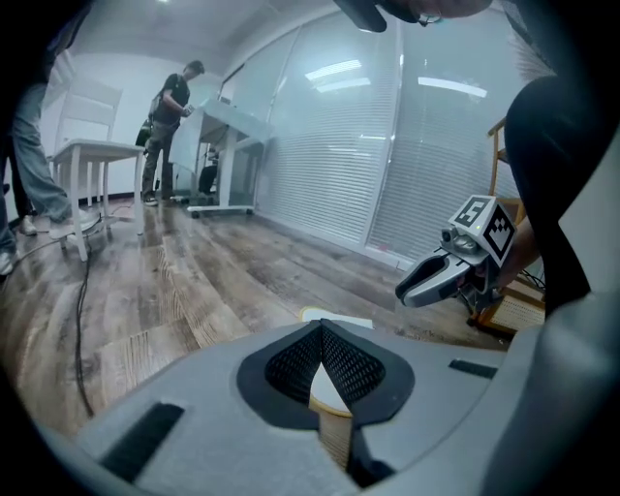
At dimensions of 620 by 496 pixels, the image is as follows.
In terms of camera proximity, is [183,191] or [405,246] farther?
[183,191]

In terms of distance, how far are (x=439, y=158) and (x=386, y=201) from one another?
0.38 meters

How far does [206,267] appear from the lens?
40.5 centimetres

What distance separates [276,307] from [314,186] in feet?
2.79

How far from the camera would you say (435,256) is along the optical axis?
0.628 feet

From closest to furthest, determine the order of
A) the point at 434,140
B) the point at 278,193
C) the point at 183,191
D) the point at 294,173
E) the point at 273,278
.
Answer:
the point at 273,278 < the point at 434,140 < the point at 294,173 < the point at 278,193 < the point at 183,191

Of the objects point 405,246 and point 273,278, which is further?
point 405,246

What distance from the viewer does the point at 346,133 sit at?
0.76 meters

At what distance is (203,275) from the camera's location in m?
0.37

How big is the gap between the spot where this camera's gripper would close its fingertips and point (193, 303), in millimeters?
333

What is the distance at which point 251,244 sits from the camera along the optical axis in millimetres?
652

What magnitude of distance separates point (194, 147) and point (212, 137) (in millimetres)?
708

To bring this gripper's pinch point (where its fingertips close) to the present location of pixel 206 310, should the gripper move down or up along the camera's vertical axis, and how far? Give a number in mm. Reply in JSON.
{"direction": "down", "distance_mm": 86}

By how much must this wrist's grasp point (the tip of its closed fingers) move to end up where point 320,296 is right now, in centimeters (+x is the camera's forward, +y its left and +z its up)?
(29.3, -1.0, -8.8)

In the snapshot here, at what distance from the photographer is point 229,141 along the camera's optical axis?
0.86m

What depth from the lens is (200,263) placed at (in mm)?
418

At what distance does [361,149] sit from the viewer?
74.5 cm

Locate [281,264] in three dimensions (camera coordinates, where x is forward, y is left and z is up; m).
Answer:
(0.532, 0.120, -0.066)

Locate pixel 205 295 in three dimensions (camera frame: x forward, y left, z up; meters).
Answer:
(0.301, 0.265, -0.120)

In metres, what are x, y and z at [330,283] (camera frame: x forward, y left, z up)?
(0.481, -0.057, -0.122)

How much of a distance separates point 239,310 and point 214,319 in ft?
0.19

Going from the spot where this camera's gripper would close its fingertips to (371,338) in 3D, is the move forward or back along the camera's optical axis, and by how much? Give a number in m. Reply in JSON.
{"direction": "back", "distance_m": 0.036}

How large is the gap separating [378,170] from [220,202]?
45.13 inches

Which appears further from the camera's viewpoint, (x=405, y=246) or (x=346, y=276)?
(x=405, y=246)

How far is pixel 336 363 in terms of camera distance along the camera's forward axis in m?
0.08

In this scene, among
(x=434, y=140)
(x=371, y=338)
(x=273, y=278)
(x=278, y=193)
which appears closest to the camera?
(x=371, y=338)

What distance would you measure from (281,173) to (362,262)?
3.013 feet
